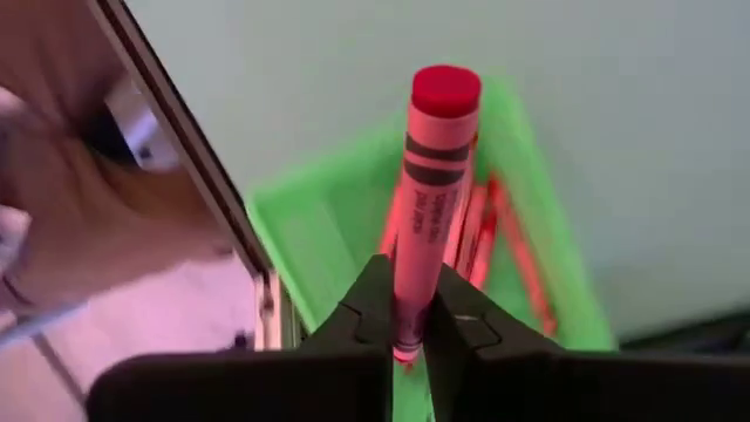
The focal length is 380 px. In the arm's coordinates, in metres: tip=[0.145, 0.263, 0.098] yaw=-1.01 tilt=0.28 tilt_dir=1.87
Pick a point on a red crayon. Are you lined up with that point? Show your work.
Red crayon: at (447, 86)
Spot straight below the gripper: (444, 198)
Error right in the image ≈ 0.011 m
Error up in the image ≈ 0.050 m
Image right, in the arm's axes = (cos(yaw), sin(yaw)) = (cos(-1.01), sin(-1.01)) = (0.532, -0.847)
Image up, in the arm's axes = (-sin(yaw), cos(yaw)) = (0.847, 0.532)
Move = error right * image right + error up * image up = 0.011 * (0.532, -0.847) + 0.050 * (0.847, 0.532) = (0.048, 0.017) m
Target = tip + move = (0.145, 0.263) + (0.048, 0.017) = (0.193, 0.280) m
Distance to move = sqrt(0.048^2 + 0.017^2) = 0.051 m
Lined up (within 0.02 m)? 0.051 >= 0.02, so no
